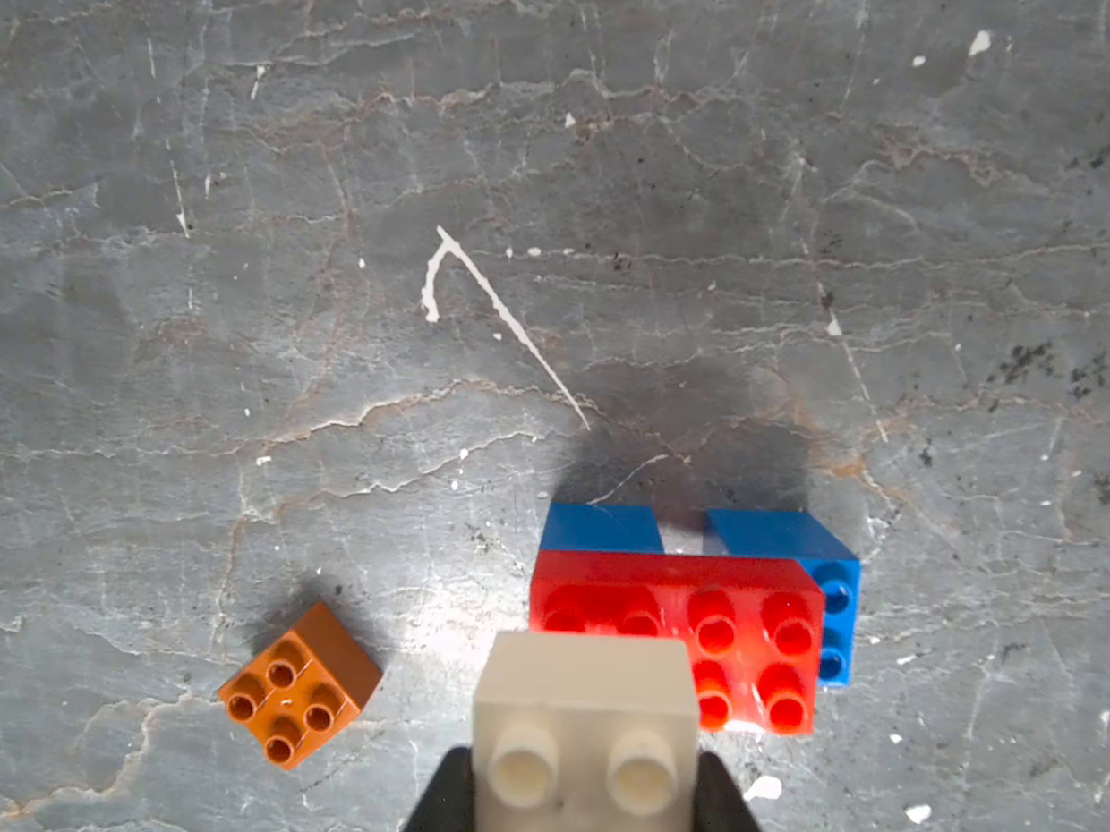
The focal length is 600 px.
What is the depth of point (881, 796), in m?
0.196
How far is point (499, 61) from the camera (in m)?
0.162
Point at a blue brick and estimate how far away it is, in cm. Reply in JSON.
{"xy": [568, 533], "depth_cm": 16.2}
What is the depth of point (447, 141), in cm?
16.5
